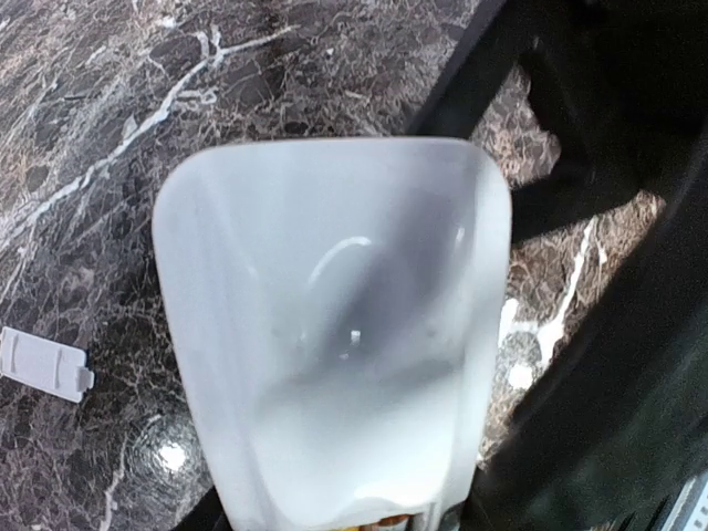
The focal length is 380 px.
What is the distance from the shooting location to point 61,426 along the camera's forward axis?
129 mm

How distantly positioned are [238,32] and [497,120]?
14.7cm

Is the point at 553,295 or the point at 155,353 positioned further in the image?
the point at 553,295

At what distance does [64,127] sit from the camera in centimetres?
15.5

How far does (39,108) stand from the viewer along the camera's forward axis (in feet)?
0.511

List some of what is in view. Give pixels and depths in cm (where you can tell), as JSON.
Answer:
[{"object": "white remote control", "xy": [44, 363], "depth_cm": 13.2}, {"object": "battery", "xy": [394, 520]}]

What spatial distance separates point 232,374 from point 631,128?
0.348ft

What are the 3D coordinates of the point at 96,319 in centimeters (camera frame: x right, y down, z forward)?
(-10.9, 2.3, 14.1)

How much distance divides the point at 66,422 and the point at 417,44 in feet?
0.857

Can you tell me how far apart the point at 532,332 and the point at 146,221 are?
0.596ft

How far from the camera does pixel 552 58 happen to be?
6.6 cm

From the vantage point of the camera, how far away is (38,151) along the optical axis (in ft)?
0.496

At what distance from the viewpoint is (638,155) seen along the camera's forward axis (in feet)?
0.250

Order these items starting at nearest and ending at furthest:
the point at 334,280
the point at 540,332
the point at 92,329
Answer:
the point at 334,280 → the point at 92,329 → the point at 540,332

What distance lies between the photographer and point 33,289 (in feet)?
0.456

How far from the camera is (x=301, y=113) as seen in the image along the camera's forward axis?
0.168 meters

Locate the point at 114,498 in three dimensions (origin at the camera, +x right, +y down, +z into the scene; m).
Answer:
(-0.103, 0.104, 0.126)

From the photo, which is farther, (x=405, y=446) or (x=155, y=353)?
(x=155, y=353)
